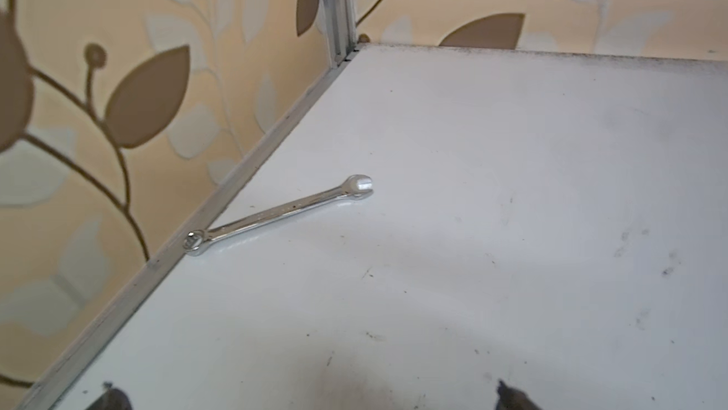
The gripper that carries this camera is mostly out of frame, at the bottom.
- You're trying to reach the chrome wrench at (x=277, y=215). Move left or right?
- Left
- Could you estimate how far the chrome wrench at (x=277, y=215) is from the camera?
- About 32.0 cm
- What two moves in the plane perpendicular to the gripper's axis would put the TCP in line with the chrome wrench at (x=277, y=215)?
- Left 2.9 cm and down 6.9 cm
